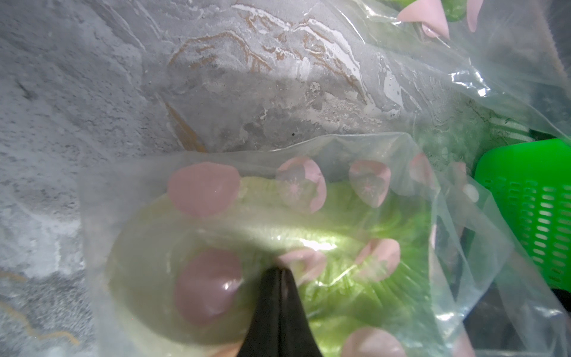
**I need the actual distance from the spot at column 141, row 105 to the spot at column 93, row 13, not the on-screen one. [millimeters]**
47 mm

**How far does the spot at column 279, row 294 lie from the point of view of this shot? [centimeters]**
7.6 cm

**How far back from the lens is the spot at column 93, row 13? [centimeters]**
10.5 cm

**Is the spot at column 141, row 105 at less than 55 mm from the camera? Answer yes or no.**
no

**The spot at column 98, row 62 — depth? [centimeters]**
10.7 cm

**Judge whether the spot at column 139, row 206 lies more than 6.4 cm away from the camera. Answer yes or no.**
yes

